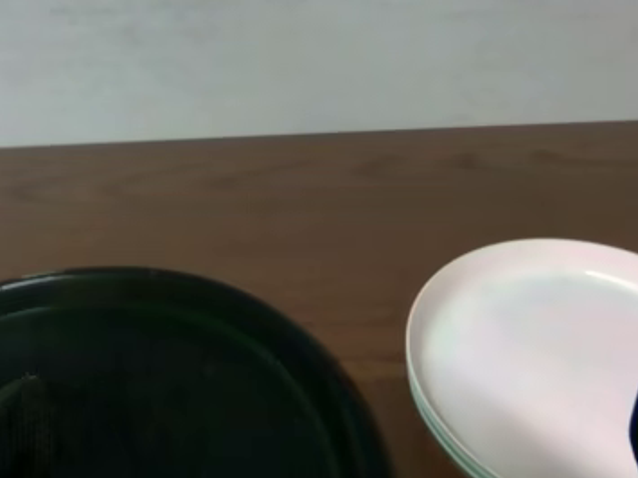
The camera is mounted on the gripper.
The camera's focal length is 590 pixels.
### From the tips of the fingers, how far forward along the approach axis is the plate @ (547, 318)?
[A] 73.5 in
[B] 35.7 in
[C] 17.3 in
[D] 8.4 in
D

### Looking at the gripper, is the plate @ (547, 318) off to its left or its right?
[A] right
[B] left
A

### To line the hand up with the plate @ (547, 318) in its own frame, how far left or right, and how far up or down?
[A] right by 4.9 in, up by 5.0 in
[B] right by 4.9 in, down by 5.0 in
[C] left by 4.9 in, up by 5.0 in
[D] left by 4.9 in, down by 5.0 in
B

